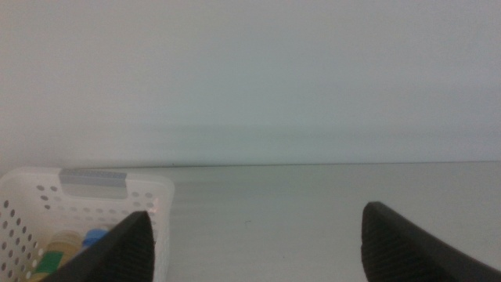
[request] left or right for the bottle near (63,246)
1. left
2. right
[reply] 1
[request] Is the gripper going to be short of the bottle near (63,246) even after moving 0.1 meters in the direction it points?
1. No
2. Yes
[reply] 2
